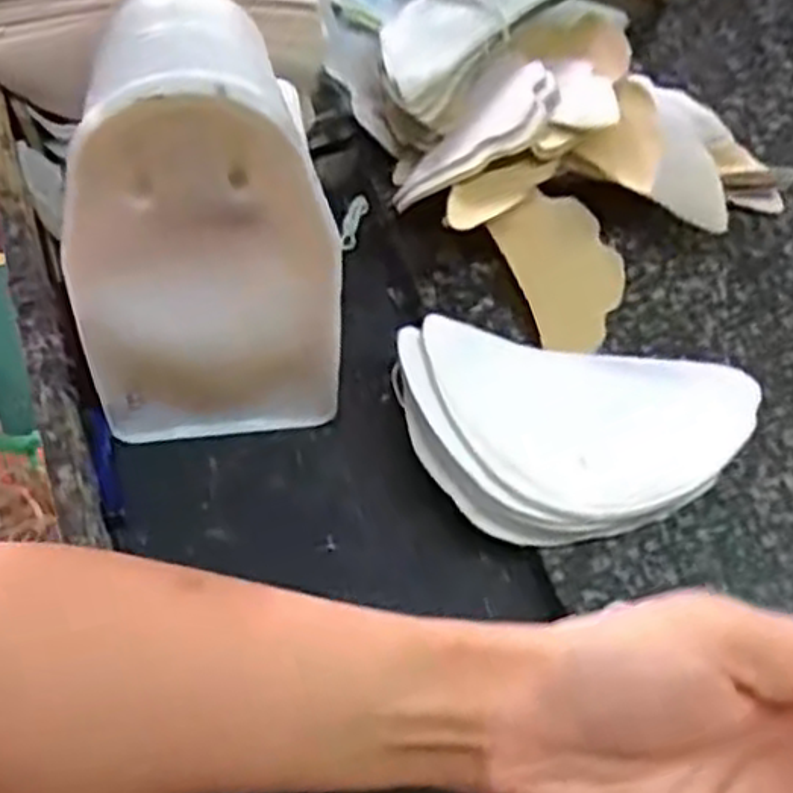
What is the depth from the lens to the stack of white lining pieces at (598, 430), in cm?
45.3
